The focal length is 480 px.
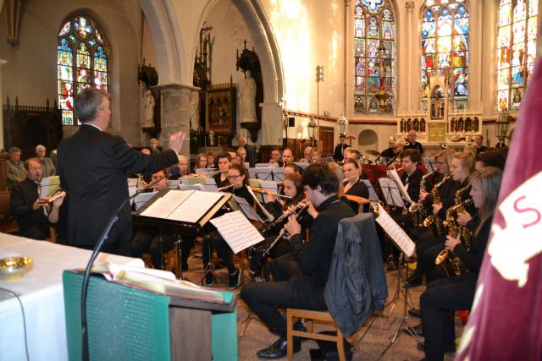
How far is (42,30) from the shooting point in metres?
15.1

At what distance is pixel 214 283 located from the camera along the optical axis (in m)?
5.65

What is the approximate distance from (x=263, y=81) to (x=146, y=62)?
578cm

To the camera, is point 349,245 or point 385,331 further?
point 385,331

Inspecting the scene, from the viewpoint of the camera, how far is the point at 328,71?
720 inches

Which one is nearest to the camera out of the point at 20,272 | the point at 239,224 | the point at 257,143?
the point at 20,272

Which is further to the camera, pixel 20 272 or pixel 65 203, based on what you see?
pixel 65 203

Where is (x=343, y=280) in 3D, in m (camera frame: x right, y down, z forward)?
(0.46, 0.63, 3.03)

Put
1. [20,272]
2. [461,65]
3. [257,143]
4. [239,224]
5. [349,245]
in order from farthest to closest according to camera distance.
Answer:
[461,65] → [257,143] → [239,224] → [349,245] → [20,272]

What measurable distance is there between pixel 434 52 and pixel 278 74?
8778mm

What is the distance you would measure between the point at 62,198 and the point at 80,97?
179cm

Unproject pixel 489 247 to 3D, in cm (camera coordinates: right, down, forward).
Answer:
(39, 12, 85)

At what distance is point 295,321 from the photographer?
3834mm

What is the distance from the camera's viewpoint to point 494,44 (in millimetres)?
18641

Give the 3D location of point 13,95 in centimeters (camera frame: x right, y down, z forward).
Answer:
(-765, -251, 1420)

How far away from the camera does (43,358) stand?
6.29ft

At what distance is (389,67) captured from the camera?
20562 mm

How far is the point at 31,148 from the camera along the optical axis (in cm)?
1392

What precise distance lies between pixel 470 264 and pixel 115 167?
2392 mm

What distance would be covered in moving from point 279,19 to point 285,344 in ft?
40.5

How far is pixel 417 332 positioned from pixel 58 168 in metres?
3.10

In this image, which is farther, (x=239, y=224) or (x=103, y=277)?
(x=239, y=224)

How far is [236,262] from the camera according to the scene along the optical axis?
611 centimetres
